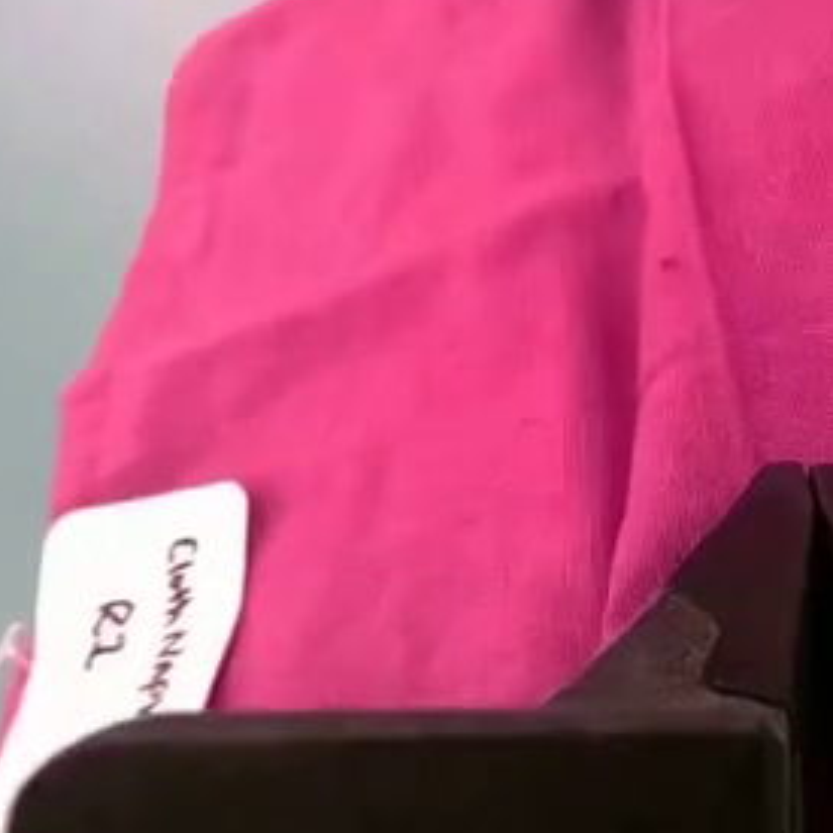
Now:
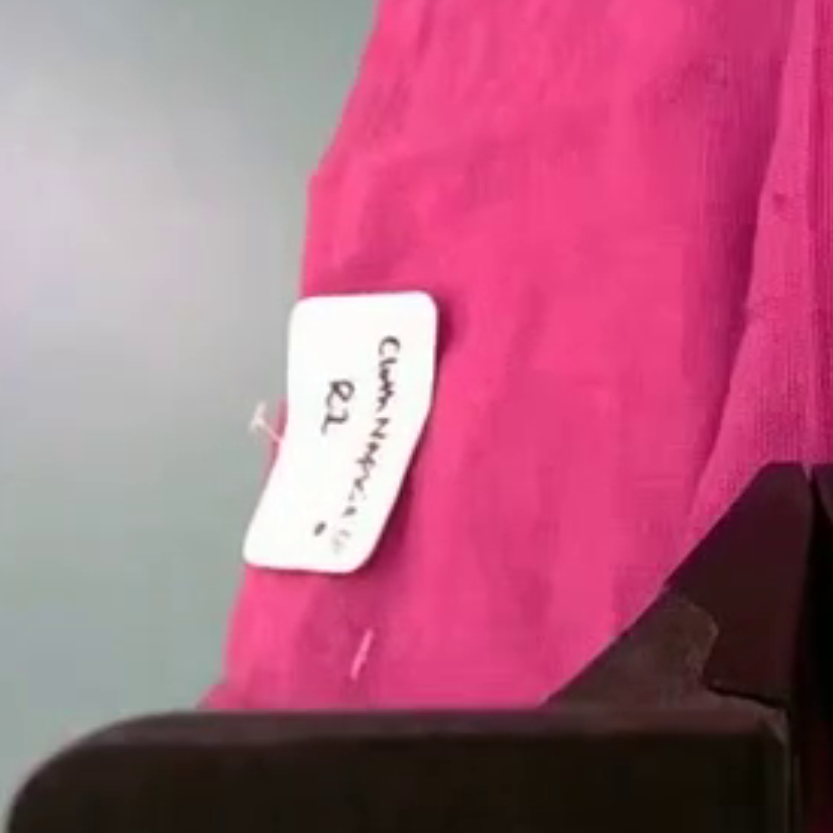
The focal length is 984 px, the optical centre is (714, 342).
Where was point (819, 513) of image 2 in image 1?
on the gripper
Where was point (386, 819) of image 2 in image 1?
on the gripper
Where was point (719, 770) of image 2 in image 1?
on the gripper
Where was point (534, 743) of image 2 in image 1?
on the gripper
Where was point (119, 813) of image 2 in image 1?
on the gripper
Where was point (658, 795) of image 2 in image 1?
on the gripper
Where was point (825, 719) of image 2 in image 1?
on the gripper
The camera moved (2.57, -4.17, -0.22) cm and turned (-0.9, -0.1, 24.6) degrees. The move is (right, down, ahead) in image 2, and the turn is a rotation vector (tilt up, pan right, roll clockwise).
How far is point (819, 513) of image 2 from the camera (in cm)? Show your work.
Same point in image 1: it moves with the camera, so can't triangulate
Estimated depth ≈ 9.3 cm
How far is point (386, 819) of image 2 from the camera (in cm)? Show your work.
Same point in image 1: it moves with the camera, so can't triangulate
Estimated depth ≈ 3.6 cm
